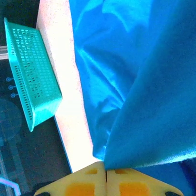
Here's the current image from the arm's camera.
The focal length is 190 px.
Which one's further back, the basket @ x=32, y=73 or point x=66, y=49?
The basket @ x=32, y=73 is deeper.
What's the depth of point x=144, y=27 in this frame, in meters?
The camera is 0.172 m from point x=144, y=27.
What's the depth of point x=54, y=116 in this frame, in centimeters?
Its depth is about 77.1 cm.
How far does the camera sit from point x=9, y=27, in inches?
23.7 in.
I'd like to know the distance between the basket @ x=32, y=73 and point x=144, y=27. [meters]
approx 0.473 m
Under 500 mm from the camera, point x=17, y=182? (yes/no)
no
